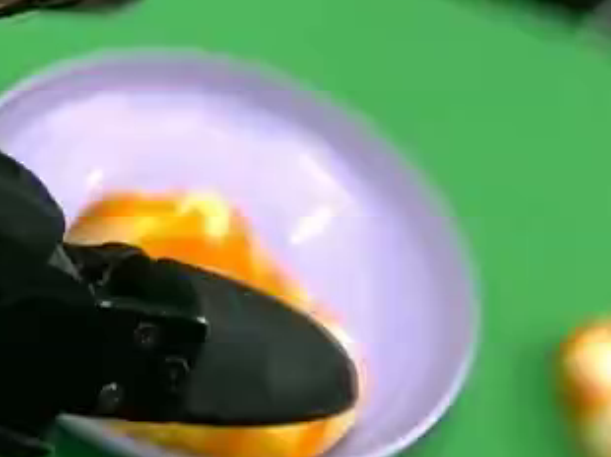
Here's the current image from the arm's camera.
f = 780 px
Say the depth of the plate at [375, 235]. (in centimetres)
33.5
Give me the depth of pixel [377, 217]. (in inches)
13.4
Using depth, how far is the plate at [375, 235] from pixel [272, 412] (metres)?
0.220
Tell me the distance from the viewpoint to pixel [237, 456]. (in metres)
0.226
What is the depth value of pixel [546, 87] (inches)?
19.3
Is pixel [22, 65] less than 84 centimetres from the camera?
yes
